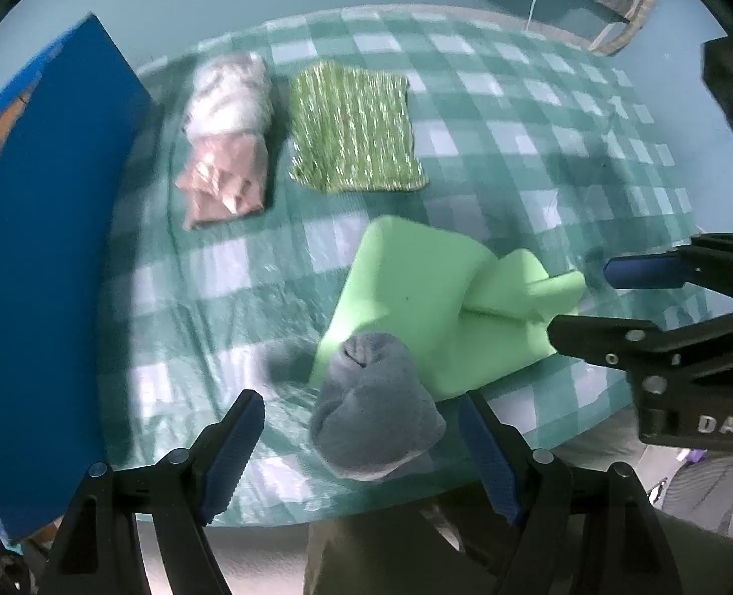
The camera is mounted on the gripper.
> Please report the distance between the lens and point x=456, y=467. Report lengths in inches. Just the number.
5.9
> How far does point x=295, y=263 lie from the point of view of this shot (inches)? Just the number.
6.3
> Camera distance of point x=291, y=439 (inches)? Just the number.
5.8
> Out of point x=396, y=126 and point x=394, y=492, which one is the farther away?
point x=396, y=126
